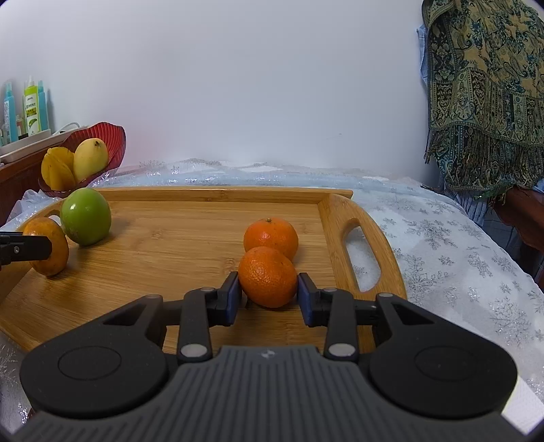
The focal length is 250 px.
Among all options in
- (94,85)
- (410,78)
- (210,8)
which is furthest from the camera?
(94,85)

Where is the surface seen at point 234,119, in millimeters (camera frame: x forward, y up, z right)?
(581, 236, -85)

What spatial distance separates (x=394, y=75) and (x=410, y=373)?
0.650 meters

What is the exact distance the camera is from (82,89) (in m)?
0.536

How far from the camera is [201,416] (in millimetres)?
35

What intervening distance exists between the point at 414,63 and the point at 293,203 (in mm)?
524

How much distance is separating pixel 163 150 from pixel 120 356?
66.6 centimetres

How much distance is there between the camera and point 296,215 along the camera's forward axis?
0.278 m

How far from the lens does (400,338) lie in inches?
2.26

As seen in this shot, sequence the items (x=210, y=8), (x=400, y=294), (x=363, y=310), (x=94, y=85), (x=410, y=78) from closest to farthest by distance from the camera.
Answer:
(x=363, y=310), (x=400, y=294), (x=210, y=8), (x=410, y=78), (x=94, y=85)

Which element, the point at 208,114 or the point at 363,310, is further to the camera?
the point at 208,114

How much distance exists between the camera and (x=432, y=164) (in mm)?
582

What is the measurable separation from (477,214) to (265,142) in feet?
1.816

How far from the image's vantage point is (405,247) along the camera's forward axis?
240mm

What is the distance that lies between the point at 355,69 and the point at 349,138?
0.174m

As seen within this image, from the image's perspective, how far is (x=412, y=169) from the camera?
0.598 m

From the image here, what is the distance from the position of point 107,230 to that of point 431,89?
690 mm

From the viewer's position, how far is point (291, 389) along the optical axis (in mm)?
44

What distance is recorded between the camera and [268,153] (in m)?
0.616

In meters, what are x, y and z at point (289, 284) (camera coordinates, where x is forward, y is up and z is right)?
(0.148, -0.040, 0.012)

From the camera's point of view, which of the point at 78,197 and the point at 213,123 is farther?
the point at 213,123

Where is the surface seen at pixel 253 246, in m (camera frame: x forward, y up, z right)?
(0.189, -0.022, -0.012)

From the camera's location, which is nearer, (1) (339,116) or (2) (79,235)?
(2) (79,235)
